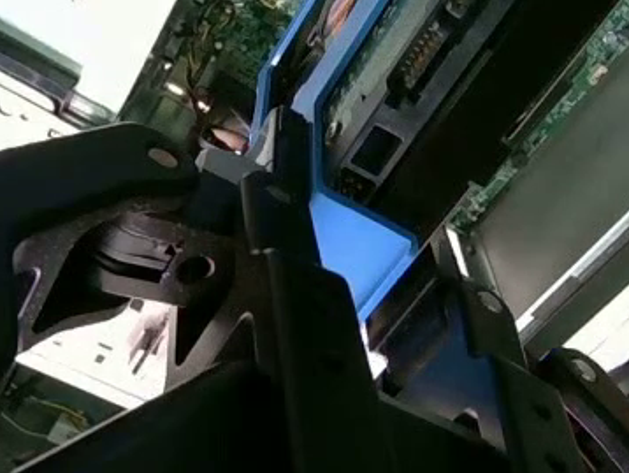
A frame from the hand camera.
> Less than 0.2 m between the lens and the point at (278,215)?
yes
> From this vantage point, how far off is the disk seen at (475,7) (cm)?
I'd say 11.7 cm.
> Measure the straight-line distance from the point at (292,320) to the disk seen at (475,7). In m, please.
Roughly 0.065 m.
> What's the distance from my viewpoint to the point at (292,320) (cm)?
About 8.7 cm from the camera.
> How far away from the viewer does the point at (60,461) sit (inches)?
Depth: 2.6 in.
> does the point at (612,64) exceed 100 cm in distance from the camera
no
